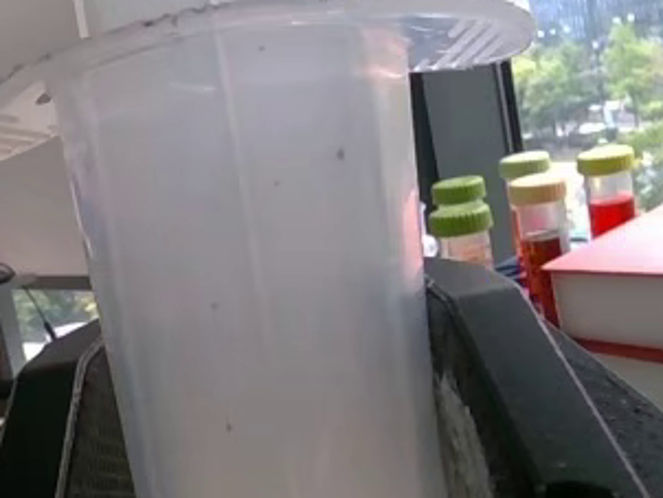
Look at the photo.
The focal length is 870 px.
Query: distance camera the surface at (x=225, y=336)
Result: Around 7.6 centimeters
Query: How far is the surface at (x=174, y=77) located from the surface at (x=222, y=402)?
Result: Around 2.8 centimeters
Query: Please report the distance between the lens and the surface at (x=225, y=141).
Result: Around 7.3 centimeters
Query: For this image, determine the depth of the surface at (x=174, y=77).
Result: Around 7.2 centimeters
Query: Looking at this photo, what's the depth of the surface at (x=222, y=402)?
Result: Around 7.7 centimeters
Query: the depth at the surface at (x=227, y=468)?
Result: Around 7.8 centimeters
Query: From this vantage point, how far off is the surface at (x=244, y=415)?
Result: Around 7.6 centimeters
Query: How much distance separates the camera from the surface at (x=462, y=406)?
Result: Around 8.1 centimeters
